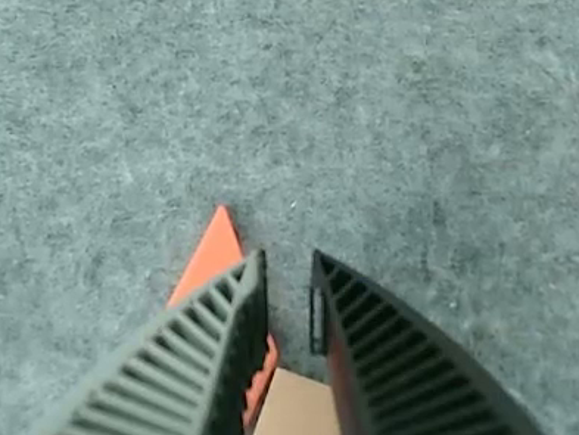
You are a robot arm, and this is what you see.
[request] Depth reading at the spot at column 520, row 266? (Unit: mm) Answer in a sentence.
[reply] In camera coordinates, the spot at column 520, row 266 has a depth of 203 mm.
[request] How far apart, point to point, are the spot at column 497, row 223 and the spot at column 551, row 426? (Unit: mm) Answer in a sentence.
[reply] The distance separating the spot at column 497, row 223 and the spot at column 551, row 426 is roughly 61 mm.
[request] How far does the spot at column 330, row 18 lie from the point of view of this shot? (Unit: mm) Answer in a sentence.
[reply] The z-distance from the camera to the spot at column 330, row 18 is 233 mm.
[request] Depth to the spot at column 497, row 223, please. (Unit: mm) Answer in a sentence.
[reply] The z-distance from the camera to the spot at column 497, row 223 is 208 mm.
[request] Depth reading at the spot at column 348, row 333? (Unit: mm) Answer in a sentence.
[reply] The distance from the camera to the spot at column 348, row 333 is 107 mm.
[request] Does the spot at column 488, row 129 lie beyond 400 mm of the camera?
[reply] Nope.
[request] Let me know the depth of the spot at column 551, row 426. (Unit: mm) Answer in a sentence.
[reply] Looking through the camera, the spot at column 551, row 426 is about 187 mm away.
